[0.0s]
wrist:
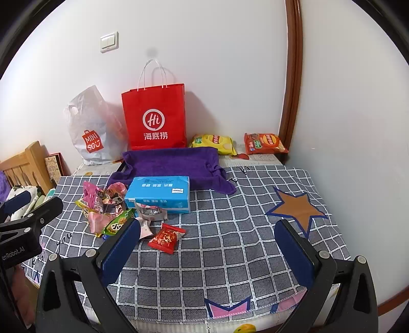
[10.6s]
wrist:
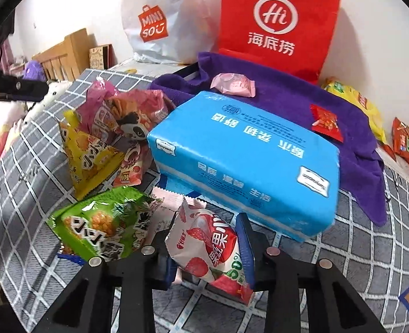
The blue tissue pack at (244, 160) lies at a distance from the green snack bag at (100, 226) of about 10.4 centimeters.
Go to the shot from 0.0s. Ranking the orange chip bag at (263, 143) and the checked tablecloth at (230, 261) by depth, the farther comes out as the orange chip bag.
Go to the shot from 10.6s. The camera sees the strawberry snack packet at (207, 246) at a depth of 9.0 centimeters.
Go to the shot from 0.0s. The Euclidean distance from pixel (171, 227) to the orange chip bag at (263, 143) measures 51.9 centimeters.
